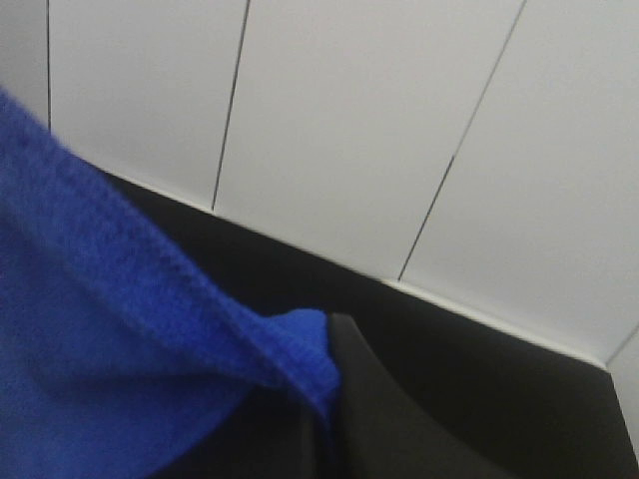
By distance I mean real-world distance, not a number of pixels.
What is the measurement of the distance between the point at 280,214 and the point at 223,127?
18.7cm

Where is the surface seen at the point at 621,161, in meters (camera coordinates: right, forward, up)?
(0.434, 0.725, 0.088)

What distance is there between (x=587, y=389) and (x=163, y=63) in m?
0.881

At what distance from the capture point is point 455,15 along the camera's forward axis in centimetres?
68.9

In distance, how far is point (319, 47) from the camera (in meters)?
0.757

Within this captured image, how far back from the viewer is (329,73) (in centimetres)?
77.3

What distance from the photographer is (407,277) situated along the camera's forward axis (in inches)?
36.44

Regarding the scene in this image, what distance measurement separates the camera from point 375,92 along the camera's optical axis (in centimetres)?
76.7

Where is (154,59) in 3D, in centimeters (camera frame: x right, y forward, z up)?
(-28.0, 85.0, 27.6)

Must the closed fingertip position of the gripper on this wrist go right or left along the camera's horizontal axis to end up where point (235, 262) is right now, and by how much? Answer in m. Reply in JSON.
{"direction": "left", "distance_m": 0.146}

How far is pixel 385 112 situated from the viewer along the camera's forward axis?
77.8cm

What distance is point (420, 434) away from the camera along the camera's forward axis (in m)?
0.071

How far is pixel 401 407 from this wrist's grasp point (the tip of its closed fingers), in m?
0.043

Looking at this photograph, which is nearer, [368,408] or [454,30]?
[368,408]

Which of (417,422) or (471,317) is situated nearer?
(417,422)

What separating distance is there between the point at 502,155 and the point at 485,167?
31 millimetres

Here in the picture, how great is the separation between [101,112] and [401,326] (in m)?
0.670

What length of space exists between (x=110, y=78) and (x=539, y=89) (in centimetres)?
70.9

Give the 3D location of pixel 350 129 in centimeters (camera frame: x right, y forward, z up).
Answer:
(5.1, 80.8, 15.1)

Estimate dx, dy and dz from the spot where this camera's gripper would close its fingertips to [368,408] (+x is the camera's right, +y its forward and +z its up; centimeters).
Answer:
(0.7, -4.3, 0.2)

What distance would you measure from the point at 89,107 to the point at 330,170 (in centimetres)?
47.2

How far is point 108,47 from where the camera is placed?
34.00 inches

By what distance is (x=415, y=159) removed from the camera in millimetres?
803

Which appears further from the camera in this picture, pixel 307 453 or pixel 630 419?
pixel 630 419

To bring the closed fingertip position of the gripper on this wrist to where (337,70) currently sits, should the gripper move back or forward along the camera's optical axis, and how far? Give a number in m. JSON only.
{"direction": "forward", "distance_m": 0.646}
